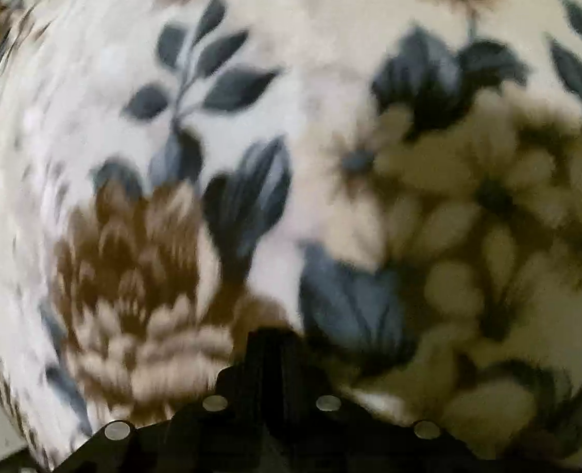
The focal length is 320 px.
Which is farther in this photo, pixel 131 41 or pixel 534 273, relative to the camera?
pixel 131 41

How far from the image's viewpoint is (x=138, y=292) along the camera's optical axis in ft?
0.463

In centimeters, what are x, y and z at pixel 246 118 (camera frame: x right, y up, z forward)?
(-1.7, 4.7, 12.0)

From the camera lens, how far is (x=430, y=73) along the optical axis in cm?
9.9

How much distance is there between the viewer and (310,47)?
11.0 centimetres

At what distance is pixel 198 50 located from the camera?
122 millimetres

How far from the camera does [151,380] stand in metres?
0.142

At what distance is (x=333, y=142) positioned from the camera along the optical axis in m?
0.112

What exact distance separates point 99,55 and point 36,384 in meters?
0.266

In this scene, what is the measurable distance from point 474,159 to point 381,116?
1.46 inches

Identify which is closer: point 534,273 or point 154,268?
point 534,273

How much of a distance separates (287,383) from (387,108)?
98 mm

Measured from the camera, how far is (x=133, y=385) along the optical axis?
147 mm

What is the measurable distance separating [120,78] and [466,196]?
6.71 inches

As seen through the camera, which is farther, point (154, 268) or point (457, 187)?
point (154, 268)

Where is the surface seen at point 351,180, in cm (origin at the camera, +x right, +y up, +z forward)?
(2.2, 2.0, 11.2)

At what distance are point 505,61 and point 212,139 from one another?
12.5 centimetres

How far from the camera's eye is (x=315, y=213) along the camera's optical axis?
0.382 feet

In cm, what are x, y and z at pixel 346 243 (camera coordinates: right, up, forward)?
(2.0, -0.2, 11.4)

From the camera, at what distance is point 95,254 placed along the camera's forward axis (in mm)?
149

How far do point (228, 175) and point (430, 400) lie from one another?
0.123 metres
